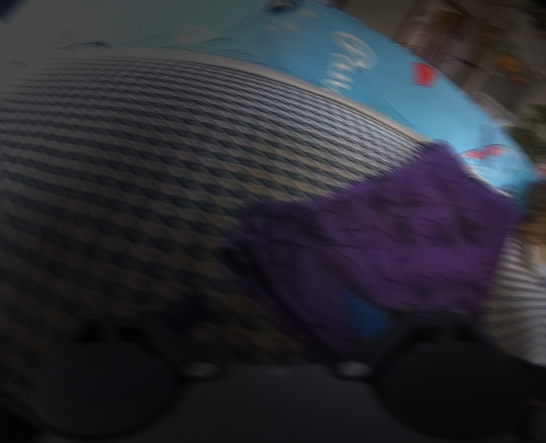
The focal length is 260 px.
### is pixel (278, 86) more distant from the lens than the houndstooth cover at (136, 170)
yes

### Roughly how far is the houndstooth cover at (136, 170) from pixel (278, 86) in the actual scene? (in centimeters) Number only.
30.2

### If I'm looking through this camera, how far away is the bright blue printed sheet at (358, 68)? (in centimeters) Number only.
39.7

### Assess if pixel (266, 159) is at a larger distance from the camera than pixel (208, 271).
yes

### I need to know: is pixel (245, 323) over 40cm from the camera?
no

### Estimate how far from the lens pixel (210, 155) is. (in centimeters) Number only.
25.5

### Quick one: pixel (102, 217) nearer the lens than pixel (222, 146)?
yes

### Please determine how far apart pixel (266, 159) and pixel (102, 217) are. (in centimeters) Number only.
18.4

